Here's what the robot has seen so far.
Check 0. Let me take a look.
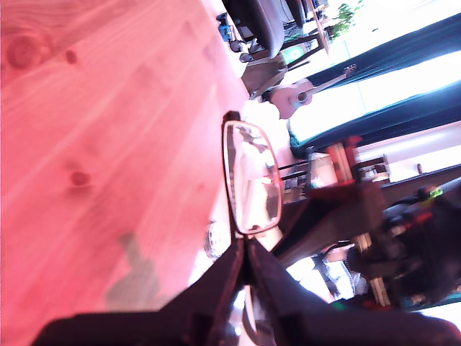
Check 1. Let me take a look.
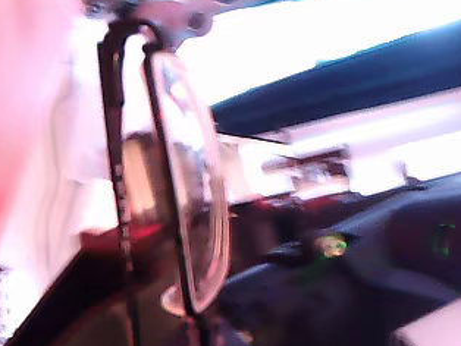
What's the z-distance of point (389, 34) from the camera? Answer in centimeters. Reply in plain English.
Close to 399.8 cm.
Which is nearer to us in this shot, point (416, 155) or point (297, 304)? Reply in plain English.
point (297, 304)
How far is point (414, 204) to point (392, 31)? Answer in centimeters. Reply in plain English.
roughly 395.0 cm
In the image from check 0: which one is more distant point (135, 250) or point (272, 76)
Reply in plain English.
It would be point (272, 76).
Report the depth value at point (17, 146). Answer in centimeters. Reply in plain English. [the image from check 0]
I'd estimate 20.7 cm.
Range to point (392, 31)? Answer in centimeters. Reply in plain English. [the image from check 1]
Somewhere near 399.4 cm.
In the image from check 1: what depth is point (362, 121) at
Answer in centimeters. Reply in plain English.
I'd estimate 399.7 cm.
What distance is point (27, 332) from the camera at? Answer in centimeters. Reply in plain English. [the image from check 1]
It's 19.1 cm away.
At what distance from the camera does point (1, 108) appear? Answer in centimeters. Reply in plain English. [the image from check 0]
Estimated at 20.3 cm.
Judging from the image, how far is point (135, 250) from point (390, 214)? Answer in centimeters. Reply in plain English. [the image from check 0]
Approximately 19.9 cm.
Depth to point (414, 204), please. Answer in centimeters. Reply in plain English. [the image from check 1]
I'd estimate 23.5 cm.
